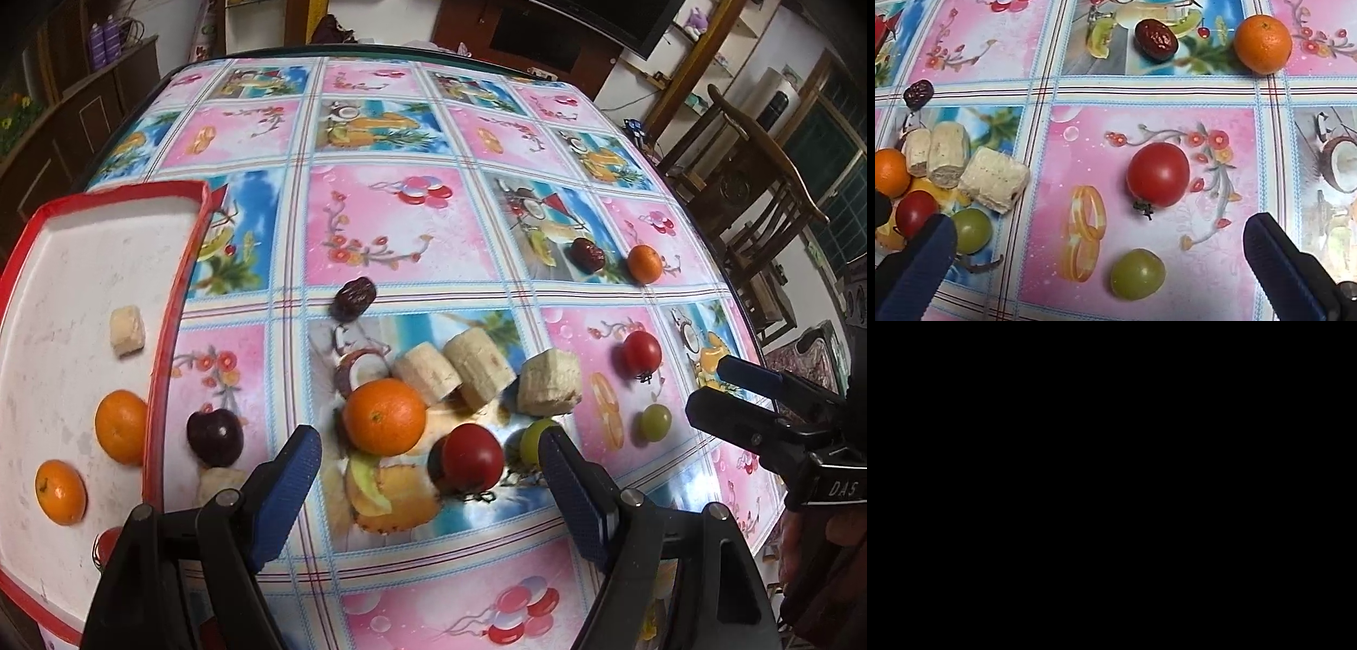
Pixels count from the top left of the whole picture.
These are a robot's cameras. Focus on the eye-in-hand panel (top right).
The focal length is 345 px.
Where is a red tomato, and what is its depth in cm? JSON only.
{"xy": [1158, 174], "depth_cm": 15.7}
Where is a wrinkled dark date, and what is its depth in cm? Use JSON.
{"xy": [1156, 40], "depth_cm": 20.3}
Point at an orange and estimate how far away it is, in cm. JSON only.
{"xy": [1262, 44], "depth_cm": 17.3}
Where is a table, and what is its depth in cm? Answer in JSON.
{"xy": [1354, 143], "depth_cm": 15.6}
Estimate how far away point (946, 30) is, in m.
0.28
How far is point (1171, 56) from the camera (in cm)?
21.4
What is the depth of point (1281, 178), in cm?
16.3
